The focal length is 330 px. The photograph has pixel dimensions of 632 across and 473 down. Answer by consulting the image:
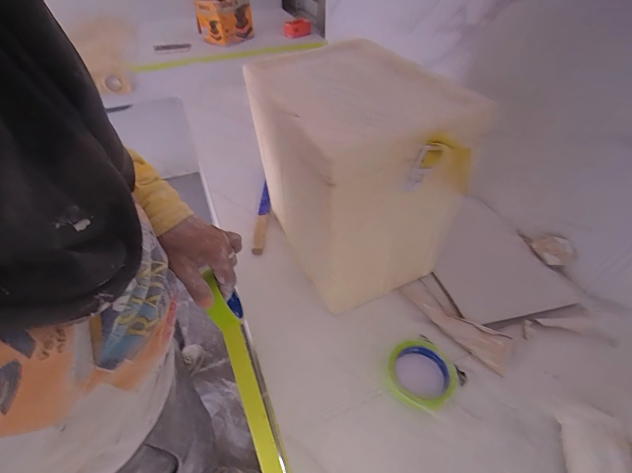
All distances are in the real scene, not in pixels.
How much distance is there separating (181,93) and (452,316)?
1194 mm

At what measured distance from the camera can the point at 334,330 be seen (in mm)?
560

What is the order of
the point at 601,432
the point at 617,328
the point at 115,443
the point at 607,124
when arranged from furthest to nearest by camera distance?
the point at 617,328, the point at 607,124, the point at 601,432, the point at 115,443

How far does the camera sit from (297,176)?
1.442ft

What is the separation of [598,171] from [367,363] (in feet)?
1.74

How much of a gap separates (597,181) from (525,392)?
1.294 feet

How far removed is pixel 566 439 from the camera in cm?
42.7

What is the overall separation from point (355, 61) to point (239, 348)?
0.48 meters

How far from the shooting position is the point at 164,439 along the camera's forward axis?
443 millimetres

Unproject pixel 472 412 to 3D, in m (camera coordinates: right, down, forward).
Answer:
(0.229, 0.258, 0.476)

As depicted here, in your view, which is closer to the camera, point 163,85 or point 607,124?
point 607,124

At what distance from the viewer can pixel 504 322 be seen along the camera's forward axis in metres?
0.57

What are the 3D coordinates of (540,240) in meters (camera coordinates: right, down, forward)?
(0.460, 0.009, 0.669)

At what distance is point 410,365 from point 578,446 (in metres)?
0.22

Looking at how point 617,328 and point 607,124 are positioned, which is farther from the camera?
point 617,328

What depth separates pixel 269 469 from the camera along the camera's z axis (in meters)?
0.36

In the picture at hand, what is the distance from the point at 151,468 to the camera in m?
0.45

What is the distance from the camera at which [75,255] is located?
182 millimetres

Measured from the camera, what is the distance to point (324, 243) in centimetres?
51.1

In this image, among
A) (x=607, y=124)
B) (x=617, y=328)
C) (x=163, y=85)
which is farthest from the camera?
(x=163, y=85)

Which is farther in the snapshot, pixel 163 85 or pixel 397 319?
pixel 163 85

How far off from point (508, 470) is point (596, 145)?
53.3cm

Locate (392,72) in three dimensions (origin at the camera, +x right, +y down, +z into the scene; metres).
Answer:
(0.116, -0.250, 0.496)
